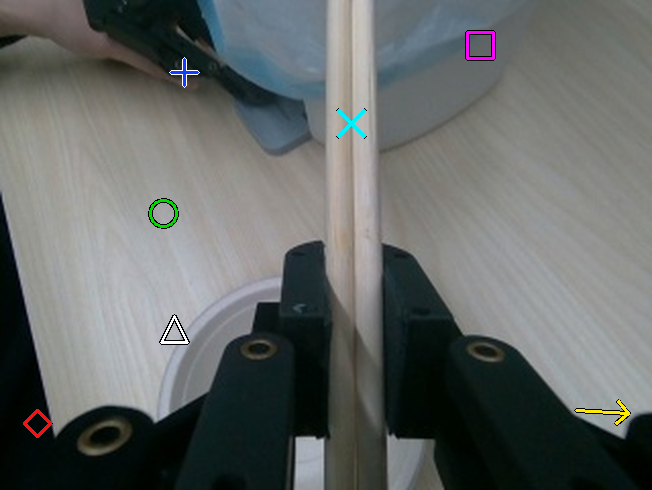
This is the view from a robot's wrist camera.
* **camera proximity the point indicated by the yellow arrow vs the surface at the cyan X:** surface at the cyan X
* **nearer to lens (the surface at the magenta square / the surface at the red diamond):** surface at the magenta square
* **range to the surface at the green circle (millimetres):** 313
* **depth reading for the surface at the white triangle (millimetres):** 279
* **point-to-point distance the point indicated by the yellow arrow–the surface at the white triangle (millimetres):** 267
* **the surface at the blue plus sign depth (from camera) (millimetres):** 294
